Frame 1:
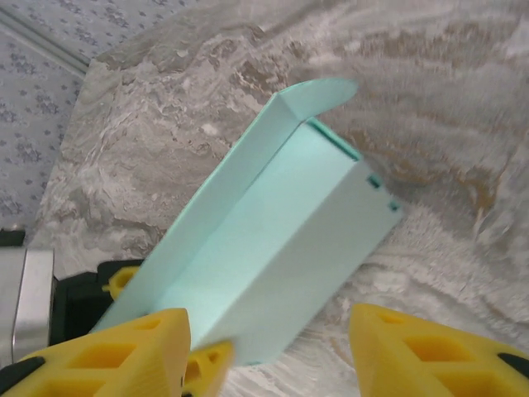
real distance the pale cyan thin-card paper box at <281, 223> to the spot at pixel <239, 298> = 4.4 cm.
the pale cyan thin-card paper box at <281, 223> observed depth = 15.6 cm.
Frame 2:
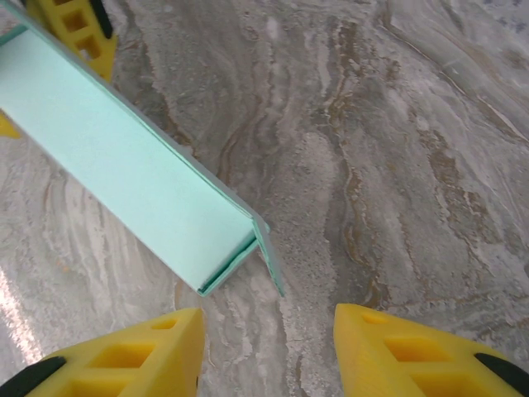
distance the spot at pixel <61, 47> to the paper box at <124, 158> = 6.3 cm.
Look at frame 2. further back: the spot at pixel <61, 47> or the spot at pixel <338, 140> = The spot at pixel <338, 140>.
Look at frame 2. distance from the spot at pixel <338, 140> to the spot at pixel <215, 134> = 11.5 cm.
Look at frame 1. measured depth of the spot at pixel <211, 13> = 48.5 cm.
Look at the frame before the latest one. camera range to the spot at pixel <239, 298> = 16.2 cm.
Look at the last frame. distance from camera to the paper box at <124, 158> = 13.5 cm.
